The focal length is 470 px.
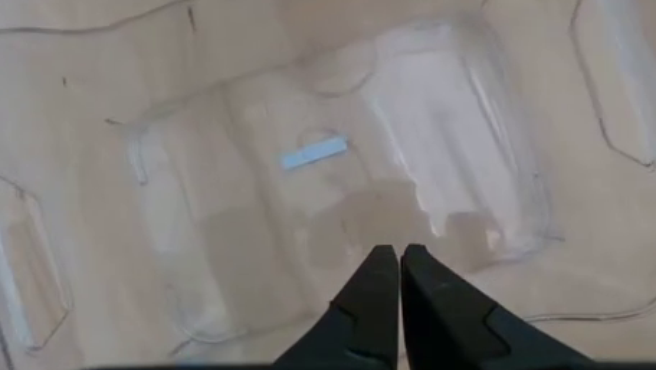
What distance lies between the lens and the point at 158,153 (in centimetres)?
29.0

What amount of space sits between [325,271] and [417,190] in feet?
0.234

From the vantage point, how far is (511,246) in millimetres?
257

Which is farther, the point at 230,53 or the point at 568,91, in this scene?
the point at 230,53

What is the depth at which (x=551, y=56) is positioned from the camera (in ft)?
0.849

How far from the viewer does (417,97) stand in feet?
0.881

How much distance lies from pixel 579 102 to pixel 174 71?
240 millimetres

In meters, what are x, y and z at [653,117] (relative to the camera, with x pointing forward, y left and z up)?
(0.249, -0.185, 0.038)

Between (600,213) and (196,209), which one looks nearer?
(600,213)

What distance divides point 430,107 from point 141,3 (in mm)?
188

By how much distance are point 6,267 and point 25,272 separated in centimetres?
1.3

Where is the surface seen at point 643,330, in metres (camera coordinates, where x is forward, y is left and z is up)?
(0.245, -0.177, -0.082)

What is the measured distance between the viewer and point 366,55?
27.4 centimetres

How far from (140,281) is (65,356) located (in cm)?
6.7

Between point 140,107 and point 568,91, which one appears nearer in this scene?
point 568,91

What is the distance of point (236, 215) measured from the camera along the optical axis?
0.281 metres

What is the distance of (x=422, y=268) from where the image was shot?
0.091 meters

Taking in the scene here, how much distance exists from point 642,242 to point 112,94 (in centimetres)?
32.4

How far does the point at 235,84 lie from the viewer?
284mm

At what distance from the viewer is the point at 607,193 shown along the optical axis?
0.251m

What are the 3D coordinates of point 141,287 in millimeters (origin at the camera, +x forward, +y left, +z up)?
(288, 112, -62)
